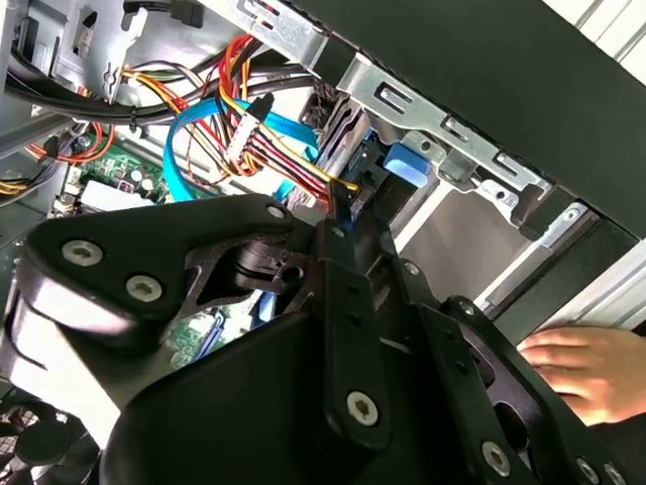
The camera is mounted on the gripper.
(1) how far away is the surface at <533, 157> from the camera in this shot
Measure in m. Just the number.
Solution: 0.128
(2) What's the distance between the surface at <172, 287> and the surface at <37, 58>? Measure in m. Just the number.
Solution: 0.278
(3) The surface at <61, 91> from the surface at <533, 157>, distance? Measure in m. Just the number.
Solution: 0.227
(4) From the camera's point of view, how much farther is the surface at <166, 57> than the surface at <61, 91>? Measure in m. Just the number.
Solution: 0.059
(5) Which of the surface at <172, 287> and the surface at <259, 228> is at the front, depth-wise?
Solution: surface at <172, 287>
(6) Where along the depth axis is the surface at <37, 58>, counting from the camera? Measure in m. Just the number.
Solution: 0.260
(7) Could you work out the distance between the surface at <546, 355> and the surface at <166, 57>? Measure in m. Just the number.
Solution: 0.404
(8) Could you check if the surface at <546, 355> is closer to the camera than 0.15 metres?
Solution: No
